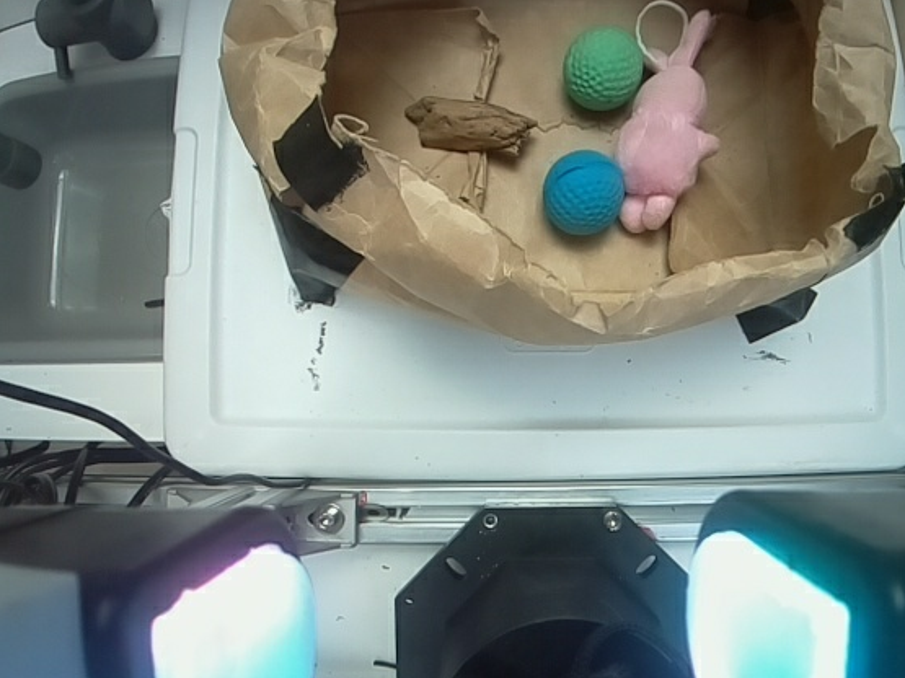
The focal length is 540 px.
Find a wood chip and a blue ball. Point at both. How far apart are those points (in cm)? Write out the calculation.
Wood chip: pixel (468, 126), depth: about 27.8 cm
Blue ball: pixel (582, 194), depth: about 25.7 cm
Difference across the image: about 6.9 cm
Depth difference = 27.8 - 25.7 = 2.1 cm
Straight-line distance = sqrt(difference across the image^2 + depth difference^2) = sqrt(6.9^2 + 2.1^2) = 7.2 cm
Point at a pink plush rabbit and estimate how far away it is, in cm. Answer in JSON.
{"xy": [669, 132], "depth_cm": 25.0}
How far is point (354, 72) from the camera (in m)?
0.29
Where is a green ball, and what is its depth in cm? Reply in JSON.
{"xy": [604, 69], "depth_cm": 26.2}
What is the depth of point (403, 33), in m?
0.29
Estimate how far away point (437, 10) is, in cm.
29.0
